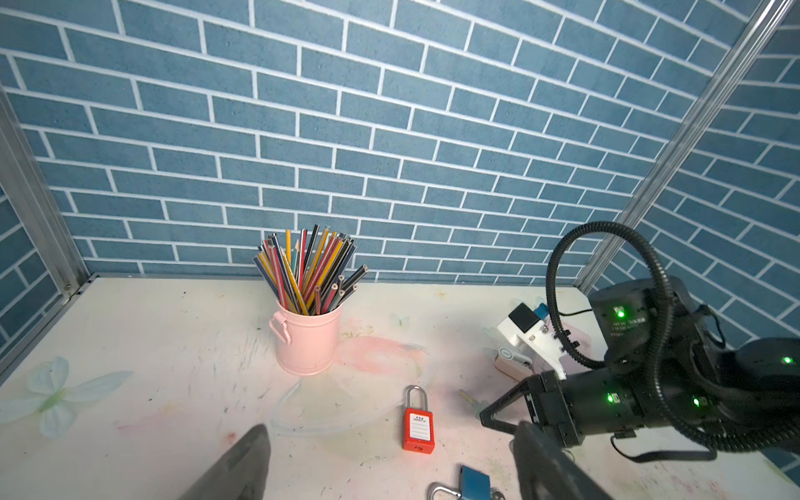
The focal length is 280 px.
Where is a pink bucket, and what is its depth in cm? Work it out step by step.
Location: (306, 334)
Opposite edges: (278, 338), (337, 342)
Size in pixels = sqrt((337 - 278)^2 + (342 - 338)^2) = 59 px
True size: about 8.3 cm
Distance from the camera = focal length * true size / size in pixels = 280 * 8.3 / 59 = 39.4 cm
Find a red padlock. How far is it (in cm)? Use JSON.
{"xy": [418, 421], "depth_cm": 38.4}
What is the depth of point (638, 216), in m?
0.73
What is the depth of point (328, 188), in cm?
53.2
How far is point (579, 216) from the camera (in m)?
0.72
